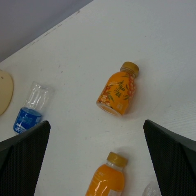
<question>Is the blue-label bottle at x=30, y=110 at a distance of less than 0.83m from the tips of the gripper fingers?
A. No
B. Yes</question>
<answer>B</answer>
